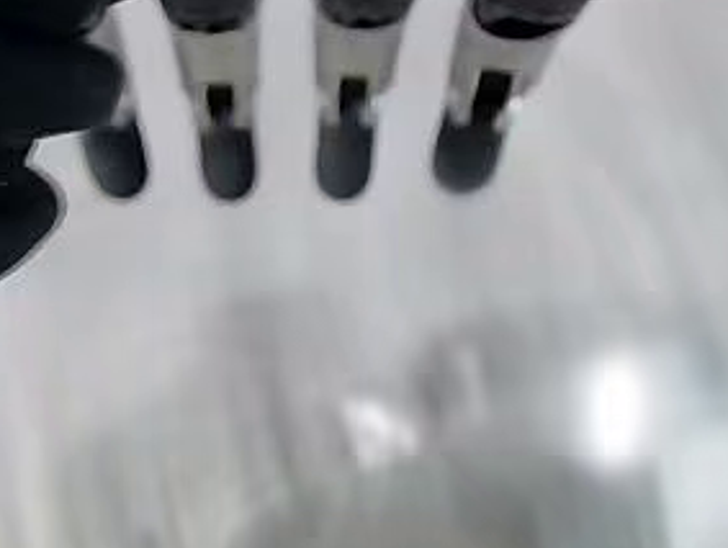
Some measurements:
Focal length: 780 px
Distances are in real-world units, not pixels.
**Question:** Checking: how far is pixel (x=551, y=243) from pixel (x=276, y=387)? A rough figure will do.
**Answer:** Around 22 cm.

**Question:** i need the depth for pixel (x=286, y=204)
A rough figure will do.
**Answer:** Around 57 cm.

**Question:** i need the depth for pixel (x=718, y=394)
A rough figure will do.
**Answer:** Around 57 cm.

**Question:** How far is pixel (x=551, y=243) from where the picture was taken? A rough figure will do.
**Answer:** Around 57 cm.

